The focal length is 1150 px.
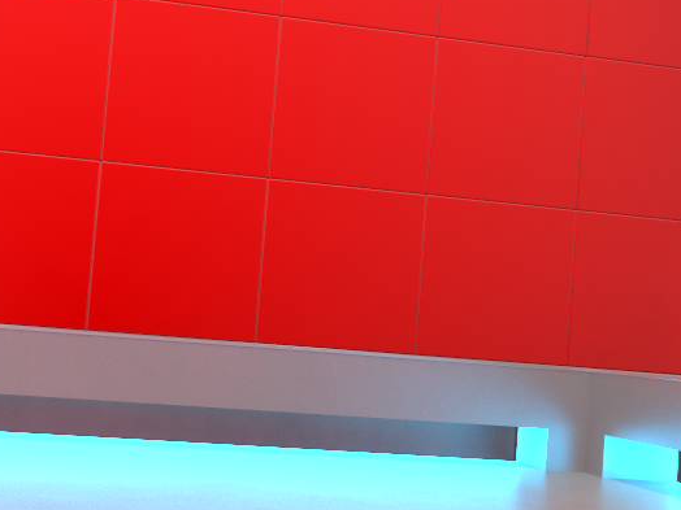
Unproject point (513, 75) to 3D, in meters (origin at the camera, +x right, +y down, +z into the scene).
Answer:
(0.55, -0.57, 3.68)

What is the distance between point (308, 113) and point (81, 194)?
728 mm

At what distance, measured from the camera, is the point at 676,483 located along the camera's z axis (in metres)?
2.71

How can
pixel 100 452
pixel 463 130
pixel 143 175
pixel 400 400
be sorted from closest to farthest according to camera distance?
pixel 100 452, pixel 400 400, pixel 143 175, pixel 463 130

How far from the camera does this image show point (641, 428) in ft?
8.34

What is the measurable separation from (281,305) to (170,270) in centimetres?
35

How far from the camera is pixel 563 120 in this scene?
3.71 metres

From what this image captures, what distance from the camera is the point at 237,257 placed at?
3.45 metres

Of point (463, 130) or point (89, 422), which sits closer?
point (89, 422)

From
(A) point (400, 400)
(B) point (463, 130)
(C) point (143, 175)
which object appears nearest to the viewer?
(A) point (400, 400)

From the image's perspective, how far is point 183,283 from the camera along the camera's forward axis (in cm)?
341

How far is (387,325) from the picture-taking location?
3.54 m

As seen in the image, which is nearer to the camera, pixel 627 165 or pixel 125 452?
pixel 125 452

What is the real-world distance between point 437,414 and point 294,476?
58 cm

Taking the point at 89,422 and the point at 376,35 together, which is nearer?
the point at 89,422

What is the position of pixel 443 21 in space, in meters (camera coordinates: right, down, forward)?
(0.32, -0.73, 3.64)

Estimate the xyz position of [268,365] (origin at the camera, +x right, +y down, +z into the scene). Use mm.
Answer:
(-166, 254, 2647)

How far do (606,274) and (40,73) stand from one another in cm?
186

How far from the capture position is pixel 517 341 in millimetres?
3631

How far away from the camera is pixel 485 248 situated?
11.9 feet

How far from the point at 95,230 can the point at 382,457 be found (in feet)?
3.78

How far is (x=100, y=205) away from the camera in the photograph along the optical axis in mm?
3371

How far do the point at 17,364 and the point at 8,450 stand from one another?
0.89 ft
